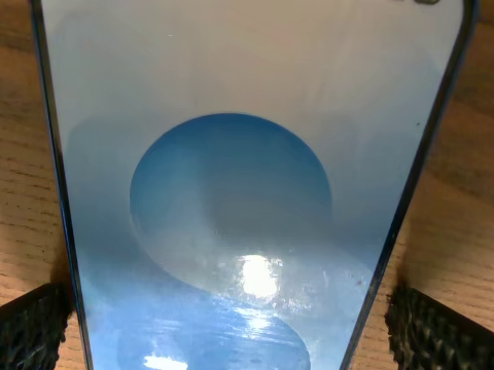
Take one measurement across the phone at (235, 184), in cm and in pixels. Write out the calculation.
Real span ≈ 7.9 cm
Edge pixels: (58, 184), (415, 184)
Apparent span = 415 − 58 = 357 px
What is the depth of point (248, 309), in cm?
8.8
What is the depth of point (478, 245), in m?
0.086
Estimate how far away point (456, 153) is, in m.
0.076
